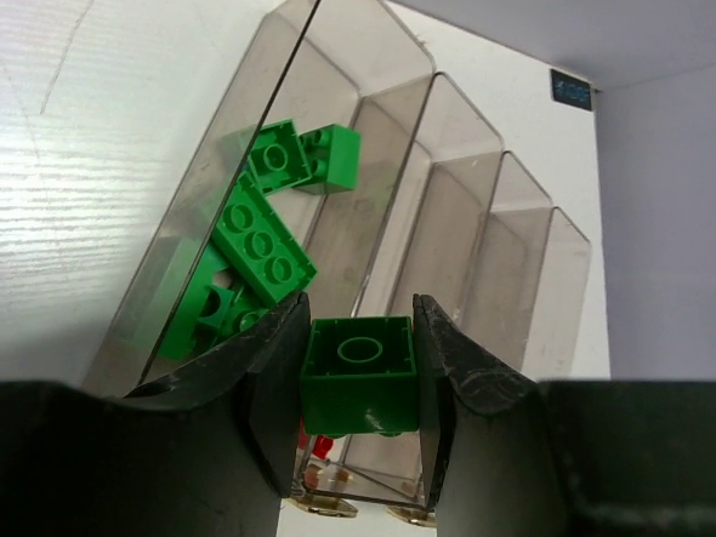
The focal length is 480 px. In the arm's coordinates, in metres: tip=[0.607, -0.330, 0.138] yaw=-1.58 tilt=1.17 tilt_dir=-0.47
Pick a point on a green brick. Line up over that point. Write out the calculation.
Green brick: pixel (359, 376)
Where the gripper would land: (362, 304)
Gap right in the picture ≈ -0.020 m
Gap up in the picture ≈ -0.017 m
Picture right, in the arm's axes = (cos(yaw), sin(yaw)) = (cos(-1.58), sin(-1.58)) = (-0.009, -1.000)
Picture up, in the arm's axes = (-sin(yaw), cos(yaw)) = (1.000, -0.009)
Move = gap right * picture right + gap up * picture up = -0.020 * (-0.009, -1.000) + (-0.017) * (1.000, -0.009) = (-0.017, 0.020) m
New position = tip + move = (0.607, -0.330) + (-0.017, 0.020) = (0.590, -0.310) m
Length of the move = sqrt((-0.017)^2 + 0.020^2) = 0.026 m
Lined up already (within 0.02 m)? 0.026 >= 0.02, so no
